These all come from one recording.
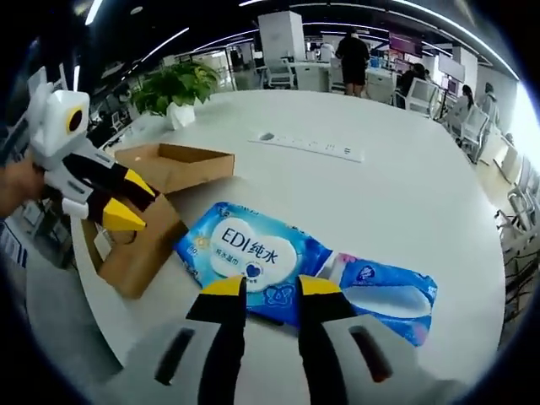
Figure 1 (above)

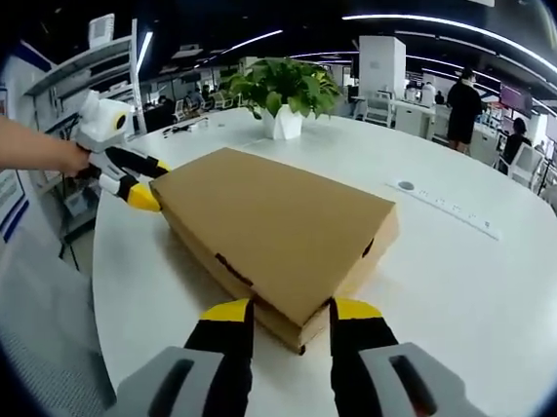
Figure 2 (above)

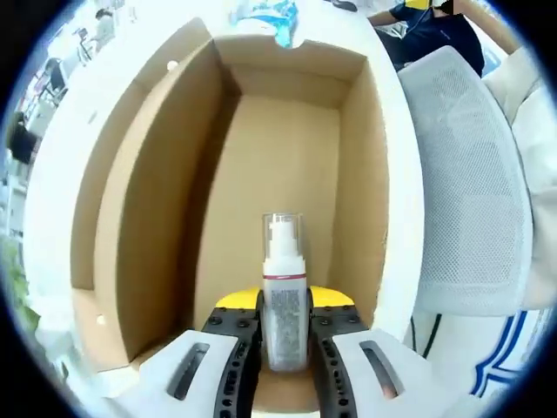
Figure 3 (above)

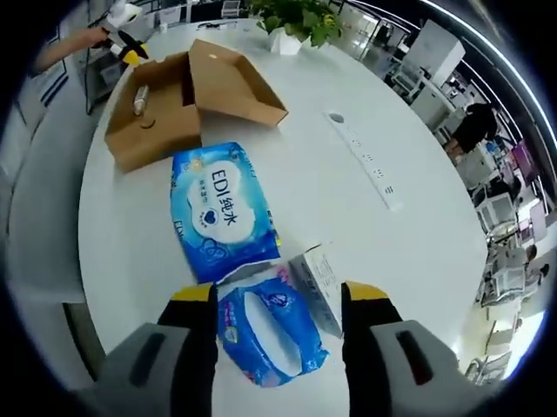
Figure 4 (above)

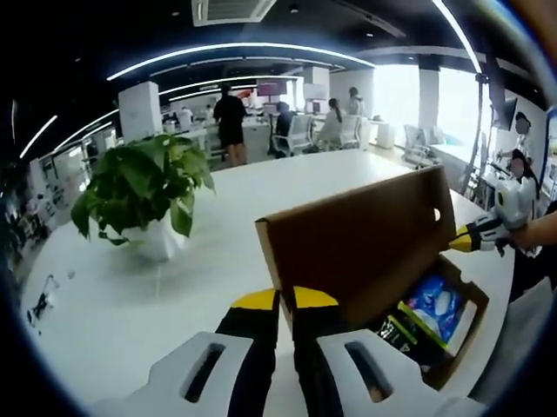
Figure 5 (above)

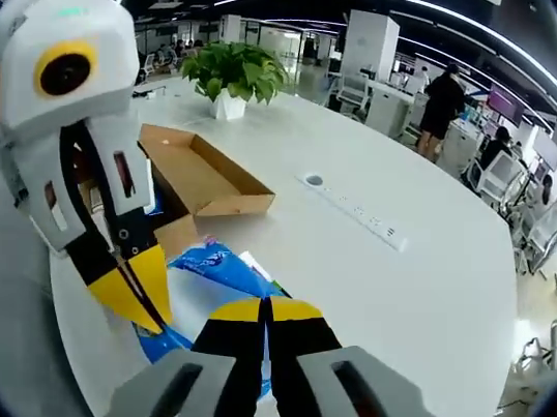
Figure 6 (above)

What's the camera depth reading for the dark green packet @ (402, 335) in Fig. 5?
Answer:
The dark green packet @ (402, 335) in Fig. 5 lies at roughly 16.4cm from the camera.
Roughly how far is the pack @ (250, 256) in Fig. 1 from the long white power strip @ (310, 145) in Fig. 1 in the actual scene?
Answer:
The 3D distance between the pack @ (250, 256) in Fig. 1 and the long white power strip @ (310, 145) in Fig. 1 comes to 31.2cm.
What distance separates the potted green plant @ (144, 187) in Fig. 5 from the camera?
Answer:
Looking through the camera, the potted green plant @ (144, 187) in Fig. 5 is about 22.4cm away.
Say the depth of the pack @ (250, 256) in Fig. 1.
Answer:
Relative to the camera, the pack @ (250, 256) in Fig. 1 sits at a depth of 19.3cm.
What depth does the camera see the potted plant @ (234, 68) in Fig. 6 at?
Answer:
Seen from the camera, the potted plant @ (234, 68) in Fig. 6 lies at a depth of 57.2cm.
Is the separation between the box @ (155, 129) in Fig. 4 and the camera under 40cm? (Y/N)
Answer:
Y
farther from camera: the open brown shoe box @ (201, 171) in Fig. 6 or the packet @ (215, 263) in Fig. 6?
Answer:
Comparing the packet @ (215, 263) in Fig. 6 and the open brown shoe box @ (201, 171) in Fig. 6, the more distant object is the open brown shoe box.
